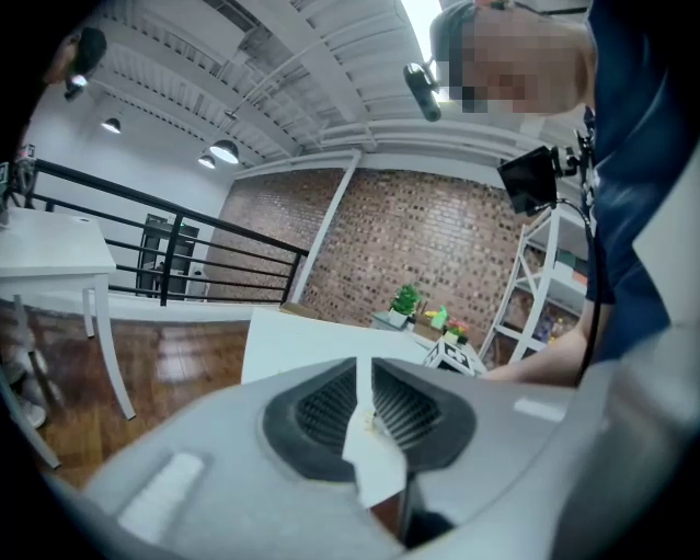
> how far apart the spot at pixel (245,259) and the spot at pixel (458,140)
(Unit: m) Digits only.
3.99
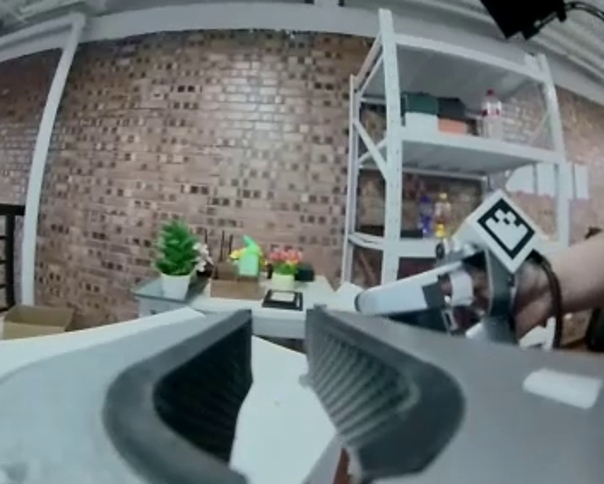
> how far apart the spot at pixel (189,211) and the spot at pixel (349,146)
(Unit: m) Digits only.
1.06
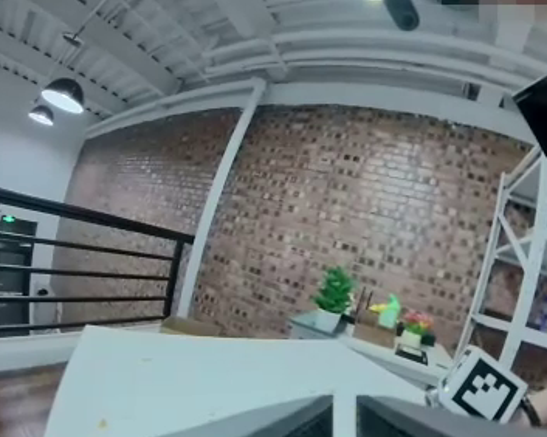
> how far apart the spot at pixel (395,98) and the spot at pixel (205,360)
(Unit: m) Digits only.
2.10
